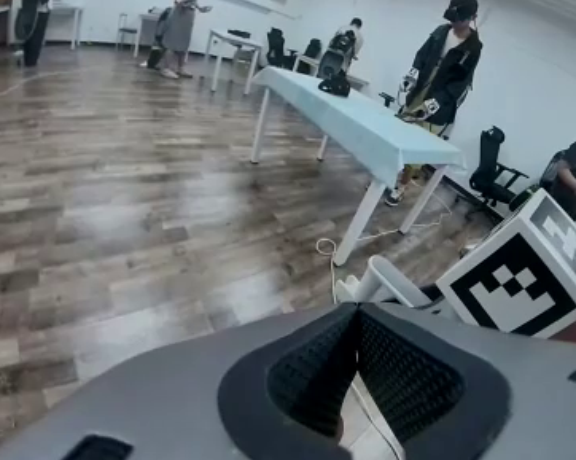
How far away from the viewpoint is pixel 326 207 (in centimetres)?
174.0

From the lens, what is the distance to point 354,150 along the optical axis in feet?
3.24

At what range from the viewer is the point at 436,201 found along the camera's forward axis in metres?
2.33

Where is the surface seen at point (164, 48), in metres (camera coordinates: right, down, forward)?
(-1.942, -2.457, 2.848)

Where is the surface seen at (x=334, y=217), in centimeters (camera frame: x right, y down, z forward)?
(32.5, -8.6, 167.5)

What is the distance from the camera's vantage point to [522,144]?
189.6 cm

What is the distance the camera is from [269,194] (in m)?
1.67

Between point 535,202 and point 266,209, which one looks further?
point 266,209

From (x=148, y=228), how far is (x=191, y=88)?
8.284 feet

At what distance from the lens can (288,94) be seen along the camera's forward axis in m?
1.31

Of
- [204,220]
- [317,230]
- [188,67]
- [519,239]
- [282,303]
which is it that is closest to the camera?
[519,239]

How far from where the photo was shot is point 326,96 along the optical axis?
1.18 meters

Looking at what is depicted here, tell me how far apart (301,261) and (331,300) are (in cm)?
26.1

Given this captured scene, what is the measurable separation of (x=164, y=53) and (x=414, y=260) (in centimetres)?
412.9

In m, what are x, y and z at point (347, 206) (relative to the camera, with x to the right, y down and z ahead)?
(0.455, -0.180, 1.816)

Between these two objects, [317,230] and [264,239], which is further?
[317,230]

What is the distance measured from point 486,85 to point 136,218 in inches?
150.88

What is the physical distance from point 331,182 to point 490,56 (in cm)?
282.0

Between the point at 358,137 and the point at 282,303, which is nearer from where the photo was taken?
the point at 358,137

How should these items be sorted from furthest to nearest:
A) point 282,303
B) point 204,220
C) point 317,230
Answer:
point 317,230, point 204,220, point 282,303

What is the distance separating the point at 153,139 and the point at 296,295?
5.278 ft

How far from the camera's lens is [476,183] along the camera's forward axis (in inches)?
85.39

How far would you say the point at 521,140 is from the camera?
6.238 feet
